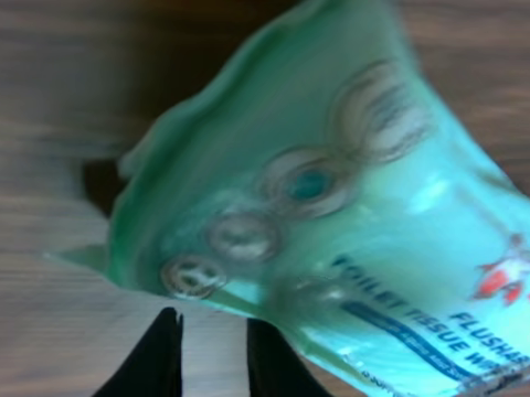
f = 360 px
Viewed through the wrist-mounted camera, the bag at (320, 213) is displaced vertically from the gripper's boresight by 0.04 m up.
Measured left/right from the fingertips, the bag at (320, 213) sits 0.02 m right.
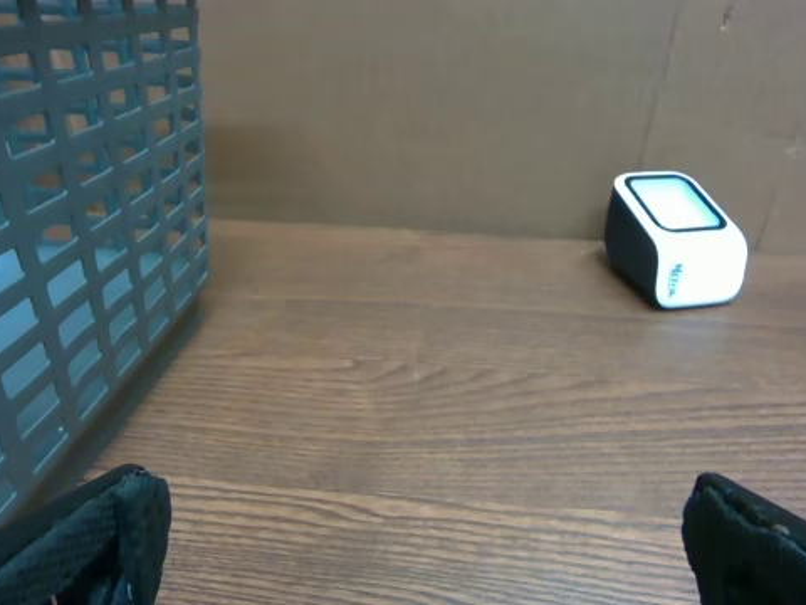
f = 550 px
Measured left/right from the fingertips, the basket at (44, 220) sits 0.16 m left.
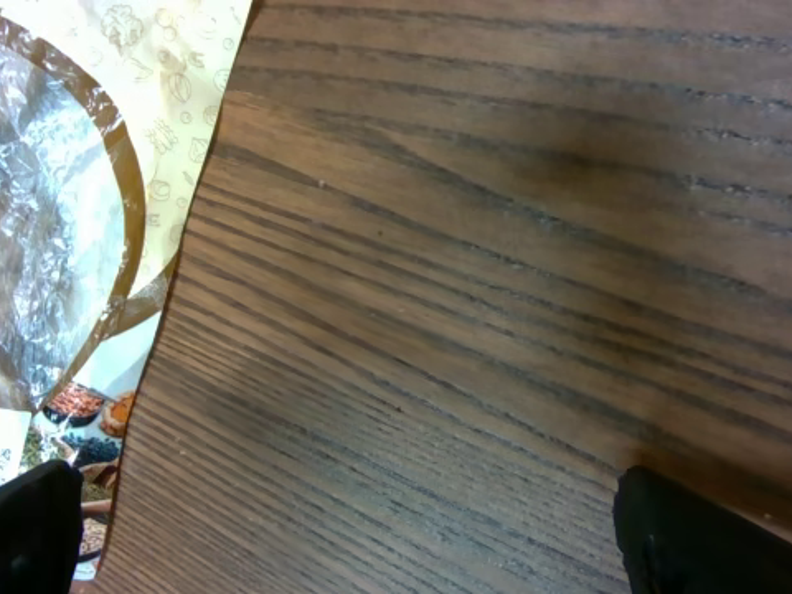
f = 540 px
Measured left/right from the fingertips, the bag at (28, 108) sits 0.07 m left.
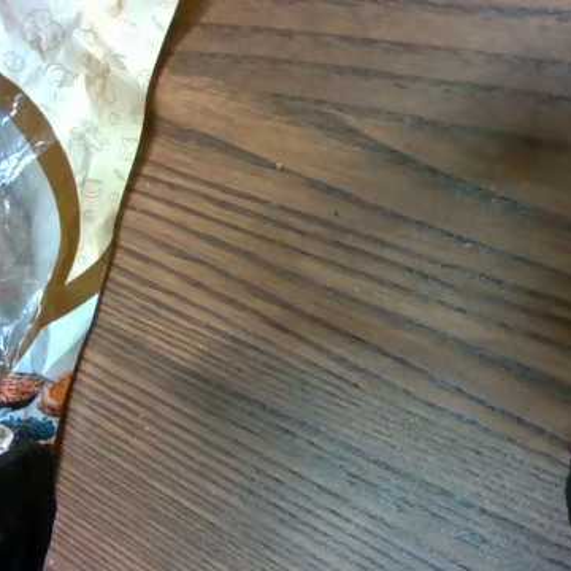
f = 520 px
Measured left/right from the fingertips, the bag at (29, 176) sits 0.07 m left.
